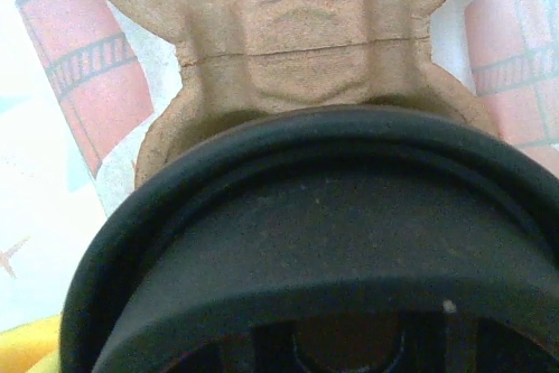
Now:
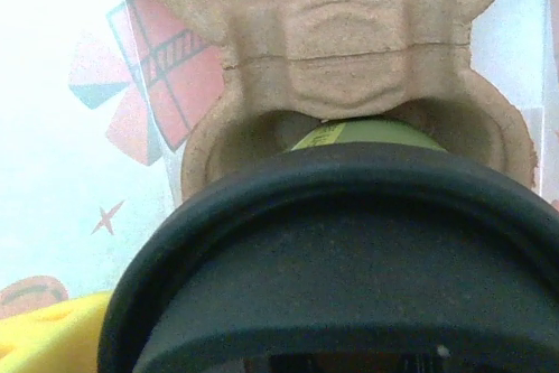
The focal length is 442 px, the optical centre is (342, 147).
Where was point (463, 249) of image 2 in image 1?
on the gripper
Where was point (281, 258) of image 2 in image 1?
on the gripper
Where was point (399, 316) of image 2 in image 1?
on the gripper
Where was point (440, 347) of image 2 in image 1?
on the gripper
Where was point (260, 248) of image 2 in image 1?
on the gripper
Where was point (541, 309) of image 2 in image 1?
on the gripper
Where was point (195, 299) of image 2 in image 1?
on the gripper
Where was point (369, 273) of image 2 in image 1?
on the gripper
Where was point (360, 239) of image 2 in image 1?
on the gripper
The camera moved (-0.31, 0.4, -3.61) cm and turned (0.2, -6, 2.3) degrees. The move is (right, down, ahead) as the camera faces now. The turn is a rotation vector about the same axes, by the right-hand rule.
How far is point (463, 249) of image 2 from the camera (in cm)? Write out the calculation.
Match in image 1: it moves with the camera, so can't triangulate
Depth by eye: about 6.6 cm
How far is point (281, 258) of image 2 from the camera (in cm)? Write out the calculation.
Match in image 1: it moves with the camera, so can't triangulate
Depth by eye: about 6.4 cm
